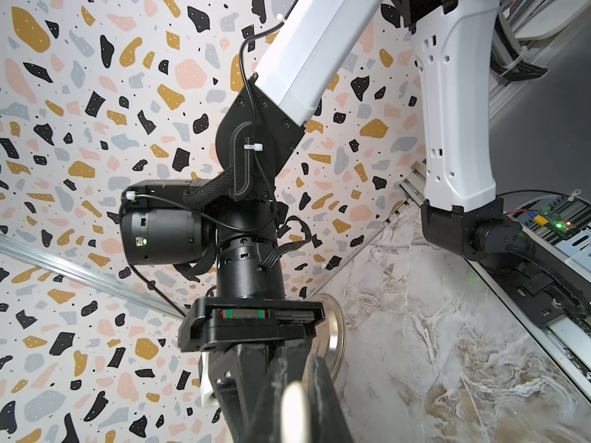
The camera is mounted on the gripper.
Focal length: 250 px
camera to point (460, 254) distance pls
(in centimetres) 31
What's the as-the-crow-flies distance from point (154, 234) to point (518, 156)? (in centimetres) 56
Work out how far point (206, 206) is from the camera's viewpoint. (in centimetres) 22
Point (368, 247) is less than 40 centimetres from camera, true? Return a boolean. False
